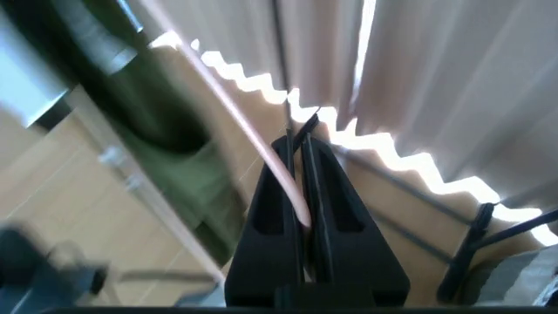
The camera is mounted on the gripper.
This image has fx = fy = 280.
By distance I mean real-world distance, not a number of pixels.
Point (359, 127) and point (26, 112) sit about 169 cm from each other.
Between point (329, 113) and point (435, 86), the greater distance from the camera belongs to point (329, 113).
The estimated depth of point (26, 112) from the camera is 147 cm.
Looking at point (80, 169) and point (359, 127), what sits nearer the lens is point (359, 127).
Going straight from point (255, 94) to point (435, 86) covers 89 cm.
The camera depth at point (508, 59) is 60 cm.
